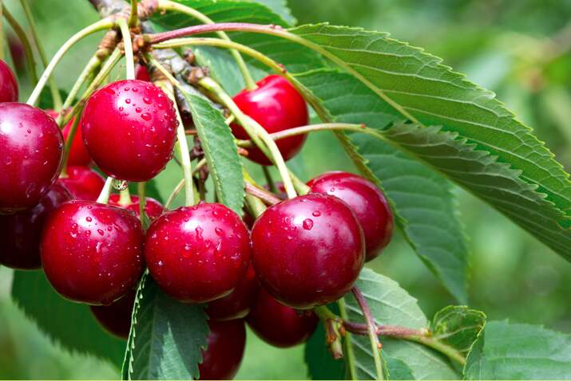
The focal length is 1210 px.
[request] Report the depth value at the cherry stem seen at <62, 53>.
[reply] around 24.8 cm
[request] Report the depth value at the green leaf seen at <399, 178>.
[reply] around 30.2 cm
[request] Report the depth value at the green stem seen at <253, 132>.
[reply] around 25.5 cm
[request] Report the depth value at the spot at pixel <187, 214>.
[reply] around 23.1 cm
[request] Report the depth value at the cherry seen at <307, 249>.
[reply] around 22.8 cm
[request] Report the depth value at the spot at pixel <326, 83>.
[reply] around 28.4 cm
